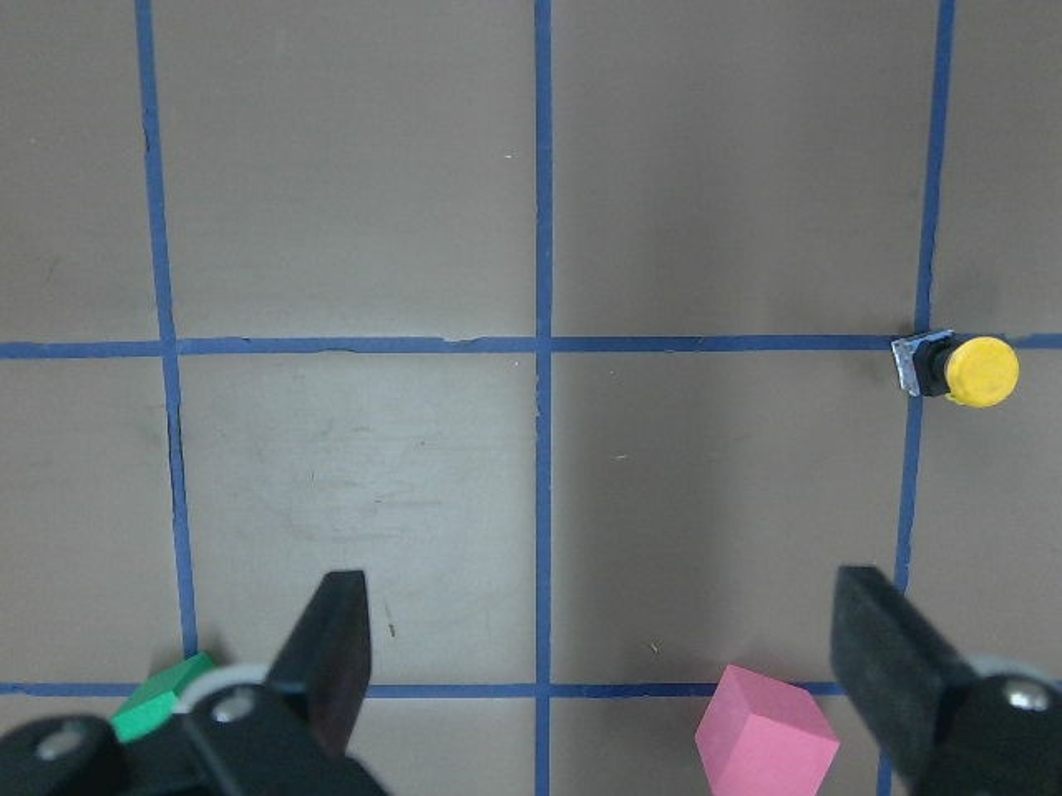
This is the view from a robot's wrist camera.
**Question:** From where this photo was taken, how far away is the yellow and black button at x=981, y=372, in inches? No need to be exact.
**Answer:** around 16 inches

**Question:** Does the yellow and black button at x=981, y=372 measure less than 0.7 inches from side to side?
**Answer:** no

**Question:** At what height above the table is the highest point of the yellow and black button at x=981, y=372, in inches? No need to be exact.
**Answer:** around 3 inches

